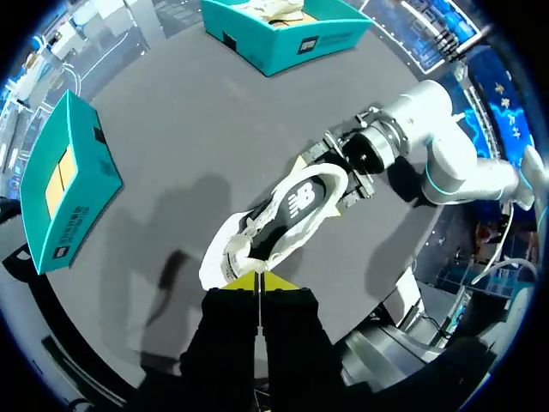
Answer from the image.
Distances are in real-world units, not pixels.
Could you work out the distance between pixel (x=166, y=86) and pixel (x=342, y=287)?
61.7 centimeters
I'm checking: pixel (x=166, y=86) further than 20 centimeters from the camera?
yes
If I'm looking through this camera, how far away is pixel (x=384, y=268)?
36.2 centimeters
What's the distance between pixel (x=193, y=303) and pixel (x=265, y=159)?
32.5 centimeters
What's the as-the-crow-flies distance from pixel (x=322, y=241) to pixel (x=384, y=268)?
19.8 centimeters
